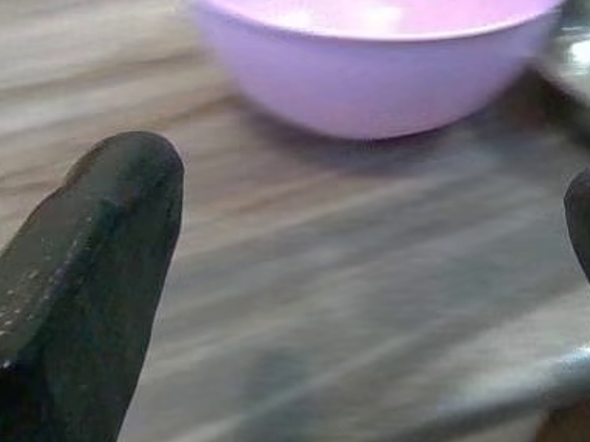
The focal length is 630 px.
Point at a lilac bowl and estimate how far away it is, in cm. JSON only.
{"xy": [366, 17], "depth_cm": 27.0}
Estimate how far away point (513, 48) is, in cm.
19.2
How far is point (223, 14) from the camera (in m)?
0.193
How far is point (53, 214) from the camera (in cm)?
7.1
